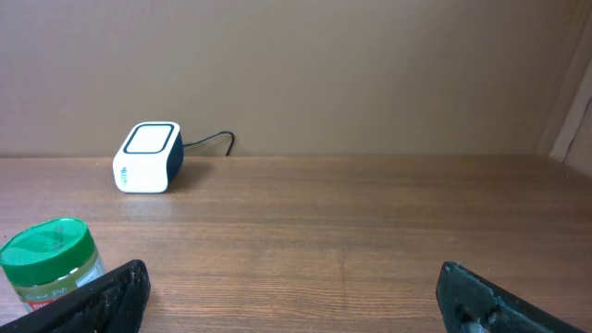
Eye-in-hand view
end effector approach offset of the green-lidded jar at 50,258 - 0.122 m.
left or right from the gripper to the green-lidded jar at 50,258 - Left.
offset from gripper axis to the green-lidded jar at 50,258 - Left: 0.205 m, then down: 0.104 m.
